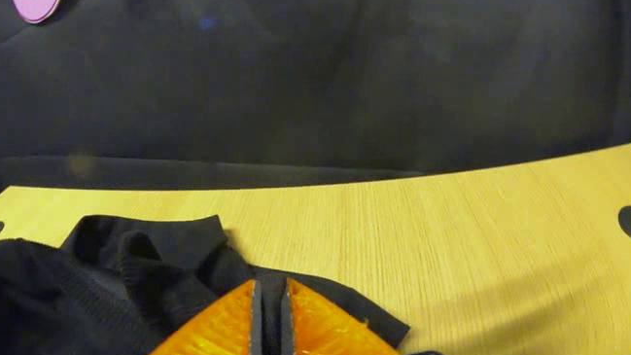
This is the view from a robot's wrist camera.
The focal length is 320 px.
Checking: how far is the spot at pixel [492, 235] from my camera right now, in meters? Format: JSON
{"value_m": 0.229}
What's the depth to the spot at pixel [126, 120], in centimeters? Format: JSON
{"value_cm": 45.4}
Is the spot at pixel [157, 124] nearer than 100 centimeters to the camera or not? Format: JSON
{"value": true}
